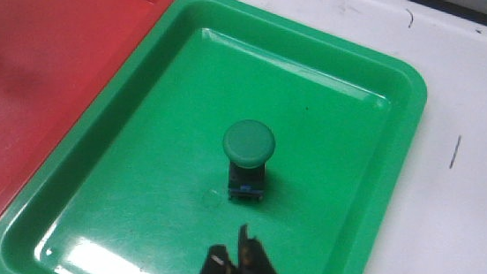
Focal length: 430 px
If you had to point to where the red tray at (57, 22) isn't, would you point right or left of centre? right
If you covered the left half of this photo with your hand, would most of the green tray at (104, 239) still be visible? no
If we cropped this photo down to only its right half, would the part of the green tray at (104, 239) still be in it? no
